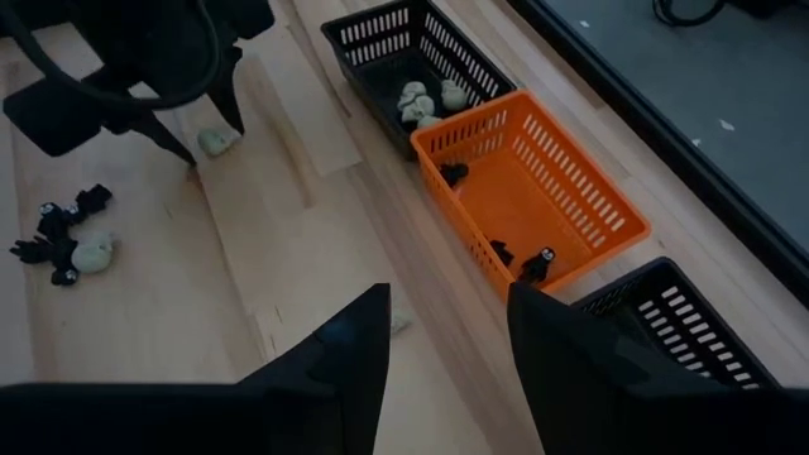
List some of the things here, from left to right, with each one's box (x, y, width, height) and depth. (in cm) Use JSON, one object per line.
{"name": "small beige figurine", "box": [71, 233, 44, 41], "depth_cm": 30.4}
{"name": "black plastic basket", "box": [321, 0, 195, 161], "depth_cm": 41.9}
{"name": "small beige figurine", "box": [402, 95, 33, 28], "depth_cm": 38.0}
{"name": "orange plastic basket", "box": [411, 90, 239, 211], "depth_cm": 36.3}
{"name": "black penguin figurine", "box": [440, 163, 29, 25], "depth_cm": 35.7}
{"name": "small beige figurine", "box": [441, 80, 27, 31], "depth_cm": 38.9}
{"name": "black penguin figurine", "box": [520, 248, 35, 36], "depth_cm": 31.9}
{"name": "black plastic basket", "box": [573, 258, 206, 131], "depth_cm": 29.1}

